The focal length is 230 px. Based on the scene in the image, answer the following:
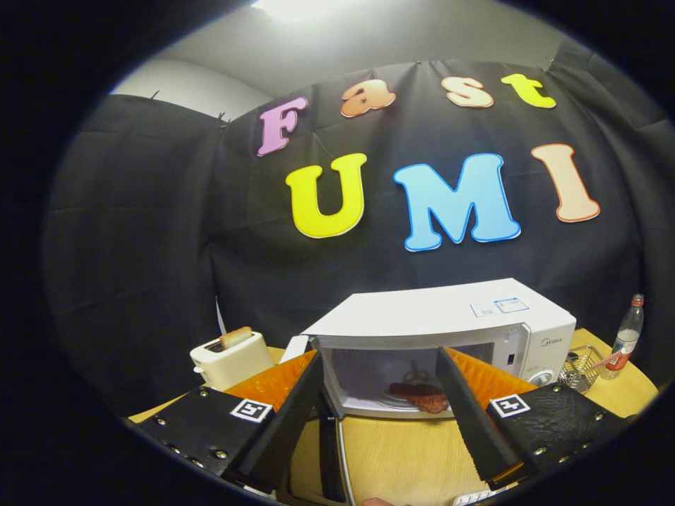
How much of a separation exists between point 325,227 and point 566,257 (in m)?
0.754

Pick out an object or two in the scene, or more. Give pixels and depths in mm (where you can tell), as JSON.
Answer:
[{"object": "wooden table", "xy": [407, 450]}, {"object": "cream toaster", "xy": [232, 360], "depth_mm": 442}, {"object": "small wire basket", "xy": [581, 369]}, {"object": "white microwave", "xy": [457, 316], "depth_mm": 269}, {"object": "clear bottle", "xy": [628, 337]}]

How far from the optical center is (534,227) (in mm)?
459

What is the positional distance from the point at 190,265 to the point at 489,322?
1000 millimetres

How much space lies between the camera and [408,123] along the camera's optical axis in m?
0.661

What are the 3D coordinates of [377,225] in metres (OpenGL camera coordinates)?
(0.122, 0.096, -0.694)

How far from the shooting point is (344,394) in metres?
0.357

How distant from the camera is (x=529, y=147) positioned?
455mm

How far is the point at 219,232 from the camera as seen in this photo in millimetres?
915

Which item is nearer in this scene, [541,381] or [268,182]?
[541,381]

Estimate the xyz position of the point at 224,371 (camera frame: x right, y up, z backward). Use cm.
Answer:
(-27.2, -29.6, -41.0)

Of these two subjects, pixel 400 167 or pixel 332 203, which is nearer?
pixel 400 167

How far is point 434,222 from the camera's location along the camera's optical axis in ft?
2.037

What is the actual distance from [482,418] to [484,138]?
2.642 feet

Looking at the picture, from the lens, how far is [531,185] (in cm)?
46.0

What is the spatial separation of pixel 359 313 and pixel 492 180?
56.6cm

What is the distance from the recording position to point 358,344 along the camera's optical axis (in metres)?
0.275

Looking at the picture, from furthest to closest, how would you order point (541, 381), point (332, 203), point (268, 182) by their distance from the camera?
point (268, 182), point (332, 203), point (541, 381)
